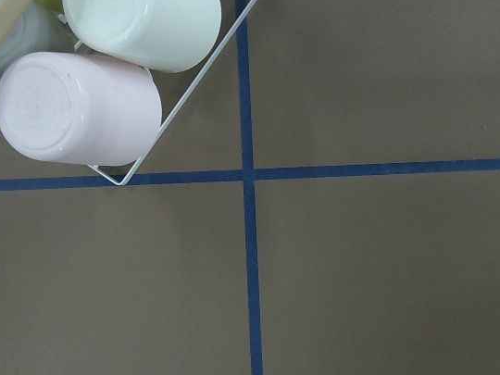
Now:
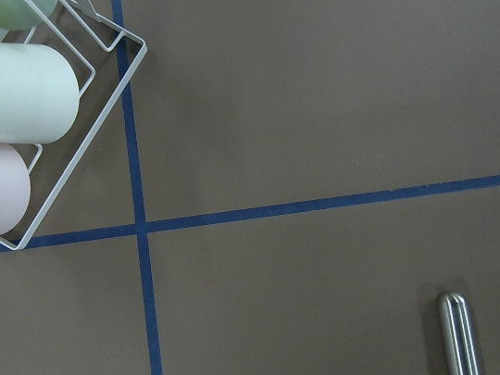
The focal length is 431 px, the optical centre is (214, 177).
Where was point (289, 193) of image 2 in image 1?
[408, 151]
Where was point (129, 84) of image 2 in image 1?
[245, 20]
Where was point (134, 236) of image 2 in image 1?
[240, 182]
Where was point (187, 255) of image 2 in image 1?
[295, 206]
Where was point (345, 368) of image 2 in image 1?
[450, 337]
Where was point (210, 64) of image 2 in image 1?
[335, 5]
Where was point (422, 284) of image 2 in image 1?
out of view
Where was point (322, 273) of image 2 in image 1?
[436, 238]
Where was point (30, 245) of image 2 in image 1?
[132, 182]
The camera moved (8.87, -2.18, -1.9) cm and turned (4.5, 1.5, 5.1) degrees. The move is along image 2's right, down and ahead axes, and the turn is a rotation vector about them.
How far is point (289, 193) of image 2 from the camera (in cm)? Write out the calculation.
In image 1: (408, 151)
Lens distortion: small
With the camera's turn undone = (408, 151) rotated by (-4.5, -1.5, -5.1) degrees = (392, 169)
Parallax in x = 392 - 289 = 103 px
Pixels from centre = 392 - 214 = 178 px
Depth = (focal length * move right - pixels from centre * move ahead) / parallax = (431 * 8.87 - 178 * (-1.9)) / 103 = (3822.97 - (-338.2)) / 103 = 4161.17 / 103 = 40.4 cm
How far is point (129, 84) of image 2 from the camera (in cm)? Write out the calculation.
In image 1: (245, 20)
Lens distortion: small
With the camera's turn undone = (245, 20) rotated by (-4.5, -1.5, -5.1) degrees = (221, 56)
Parallax in x = 221 - 129 = 92 px
Pixels from centre = 221 - 214 = 7 px
Depth = (focal length * move right - pixels from centre * move ahead) / parallax = (431 * 8.87 - 7 * (-1.9)) / 92 = (3822.97 - (-13.3)) / 92 = 3836.27 / 92 = 41.7 cm
